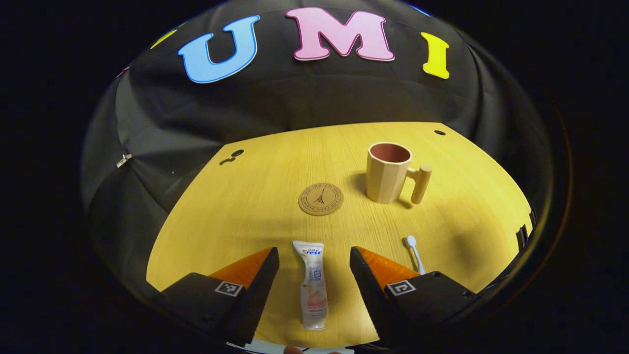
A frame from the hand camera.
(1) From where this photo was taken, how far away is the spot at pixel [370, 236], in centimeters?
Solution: approximately 23.0 cm
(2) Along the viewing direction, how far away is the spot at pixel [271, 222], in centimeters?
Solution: approximately 27.8 cm
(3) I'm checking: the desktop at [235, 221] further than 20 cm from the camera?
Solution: yes
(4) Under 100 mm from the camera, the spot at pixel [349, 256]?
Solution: no
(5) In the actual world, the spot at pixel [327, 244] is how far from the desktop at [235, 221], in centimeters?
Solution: approximately 19.0 cm
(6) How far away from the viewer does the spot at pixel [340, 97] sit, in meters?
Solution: approximately 0.490 m
